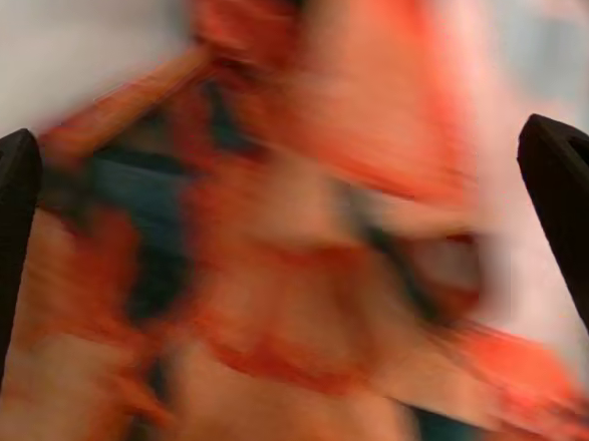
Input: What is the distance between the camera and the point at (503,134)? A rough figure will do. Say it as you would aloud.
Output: twenty-three centimetres
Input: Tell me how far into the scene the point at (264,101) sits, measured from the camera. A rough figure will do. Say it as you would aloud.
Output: seventeen centimetres
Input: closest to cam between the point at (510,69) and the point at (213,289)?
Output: the point at (213,289)
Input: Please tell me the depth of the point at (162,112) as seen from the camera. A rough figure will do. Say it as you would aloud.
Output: sixteen centimetres
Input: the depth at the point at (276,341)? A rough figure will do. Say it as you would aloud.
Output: seventeen centimetres
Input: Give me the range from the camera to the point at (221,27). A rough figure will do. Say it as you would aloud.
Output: seventeen centimetres
